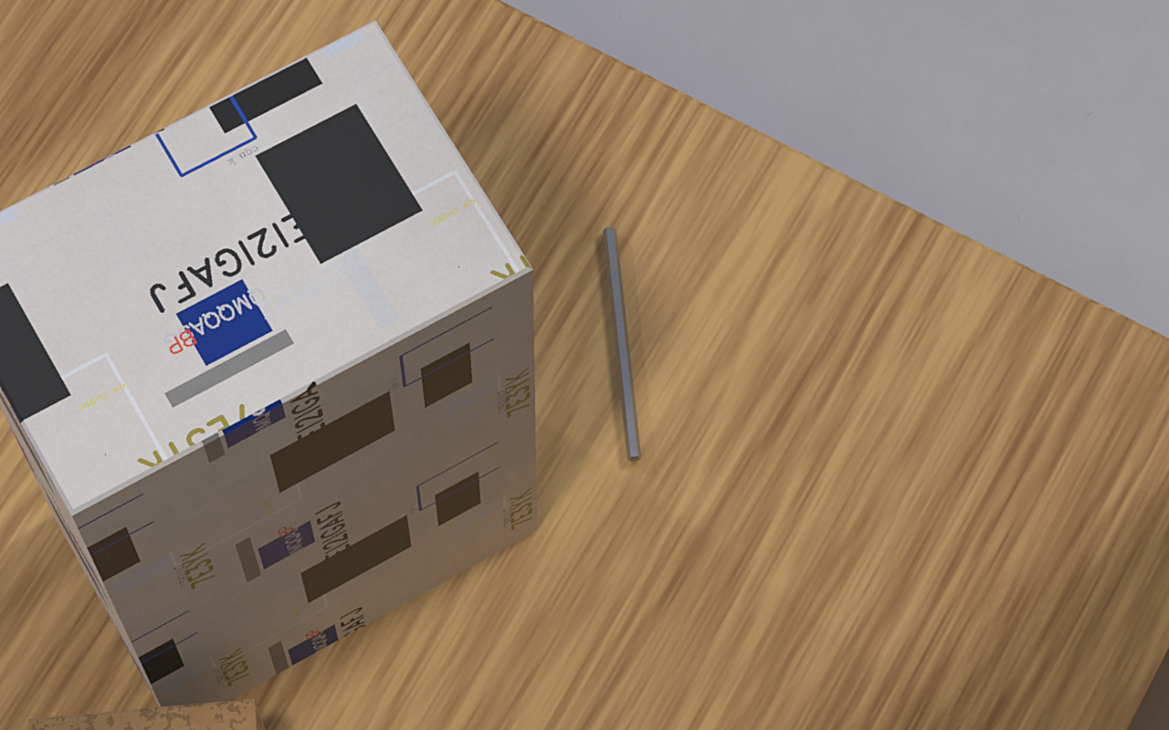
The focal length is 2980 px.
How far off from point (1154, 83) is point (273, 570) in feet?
4.18

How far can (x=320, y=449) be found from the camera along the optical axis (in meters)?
0.62

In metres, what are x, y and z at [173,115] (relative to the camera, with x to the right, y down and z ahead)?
(-0.109, -0.066, 0.790)

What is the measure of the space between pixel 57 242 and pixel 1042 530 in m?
0.28

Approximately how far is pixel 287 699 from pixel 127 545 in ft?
0.45

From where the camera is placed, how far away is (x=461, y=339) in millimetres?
606

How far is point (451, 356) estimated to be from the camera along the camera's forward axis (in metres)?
0.61

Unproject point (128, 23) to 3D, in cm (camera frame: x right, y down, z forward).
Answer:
(-12.2, -9.2, 80.0)

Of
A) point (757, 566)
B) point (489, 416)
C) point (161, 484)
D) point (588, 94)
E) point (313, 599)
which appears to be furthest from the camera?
point (588, 94)

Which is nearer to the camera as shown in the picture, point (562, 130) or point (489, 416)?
point (489, 416)

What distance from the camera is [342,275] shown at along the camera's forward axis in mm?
593

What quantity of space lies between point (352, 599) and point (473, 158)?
134mm

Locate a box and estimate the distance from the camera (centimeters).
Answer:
(272, 370), 58.5 centimeters

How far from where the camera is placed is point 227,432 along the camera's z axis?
0.58m

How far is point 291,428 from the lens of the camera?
0.60 m

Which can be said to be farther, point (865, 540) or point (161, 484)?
point (865, 540)

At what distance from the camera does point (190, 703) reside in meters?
0.71

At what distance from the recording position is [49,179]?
0.78 m
